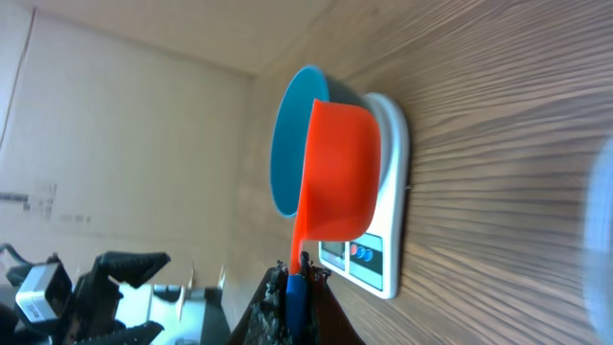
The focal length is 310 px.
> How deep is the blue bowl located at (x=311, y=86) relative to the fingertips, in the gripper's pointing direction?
~31.1 cm
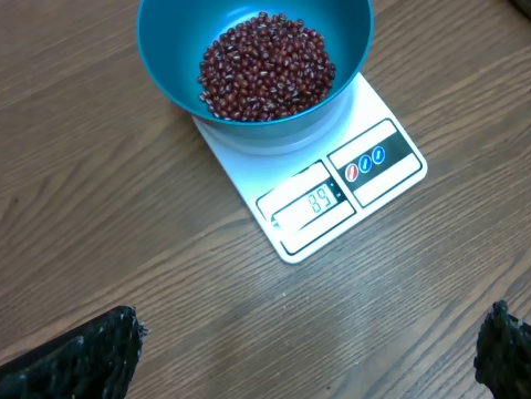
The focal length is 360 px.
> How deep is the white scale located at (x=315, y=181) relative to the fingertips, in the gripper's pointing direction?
~21.5 cm
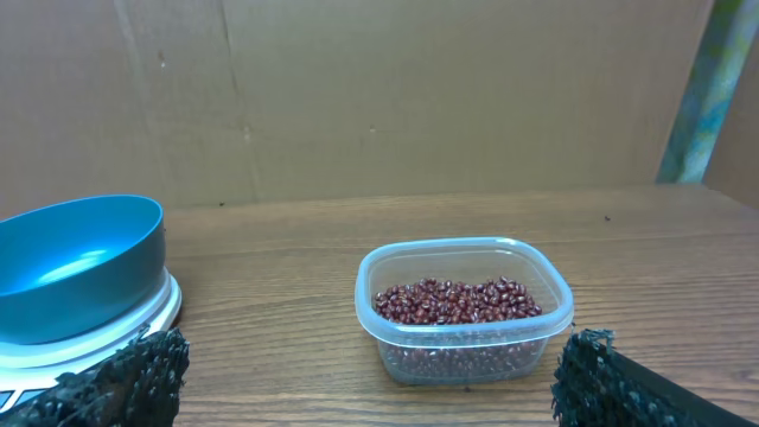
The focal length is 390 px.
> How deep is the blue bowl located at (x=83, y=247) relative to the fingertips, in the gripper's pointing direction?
~27.2 cm
